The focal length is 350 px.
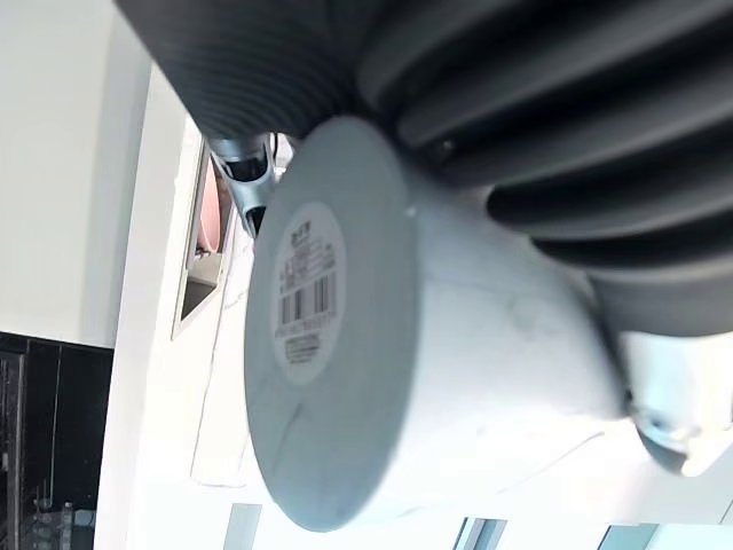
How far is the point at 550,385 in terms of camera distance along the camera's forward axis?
2.59 inches

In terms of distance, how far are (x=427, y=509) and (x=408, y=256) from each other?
0.149 ft

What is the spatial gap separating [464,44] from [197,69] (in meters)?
0.049

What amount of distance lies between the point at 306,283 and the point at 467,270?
0.124 ft

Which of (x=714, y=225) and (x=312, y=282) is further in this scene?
(x=312, y=282)

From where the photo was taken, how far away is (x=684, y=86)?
4.1cm

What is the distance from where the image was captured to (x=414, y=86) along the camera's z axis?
0.056 metres

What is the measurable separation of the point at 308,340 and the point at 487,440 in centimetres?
4.1

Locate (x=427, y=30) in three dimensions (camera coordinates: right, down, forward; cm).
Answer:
(0.6, -3.5, 4.8)

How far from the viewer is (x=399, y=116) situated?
0.199 ft

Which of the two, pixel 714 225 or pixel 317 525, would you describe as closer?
pixel 714 225

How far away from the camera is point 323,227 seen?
75 mm

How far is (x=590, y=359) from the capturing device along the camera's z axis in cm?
7.0

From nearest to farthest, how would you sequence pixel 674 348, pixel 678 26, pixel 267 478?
1. pixel 678 26
2. pixel 674 348
3. pixel 267 478

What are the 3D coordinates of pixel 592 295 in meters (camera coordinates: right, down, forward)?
(0.043, 0.002, 0.070)

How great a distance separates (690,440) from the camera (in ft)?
0.220

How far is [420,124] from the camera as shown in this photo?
0.185ft

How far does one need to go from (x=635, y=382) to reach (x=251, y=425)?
0.093 meters

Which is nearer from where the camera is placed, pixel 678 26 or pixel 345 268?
pixel 678 26

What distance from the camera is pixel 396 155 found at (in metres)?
0.060

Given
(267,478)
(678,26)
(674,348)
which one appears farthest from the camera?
(267,478)

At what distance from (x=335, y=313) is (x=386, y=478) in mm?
31

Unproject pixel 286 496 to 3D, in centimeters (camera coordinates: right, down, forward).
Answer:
(-2.2, 4.9, 7.9)
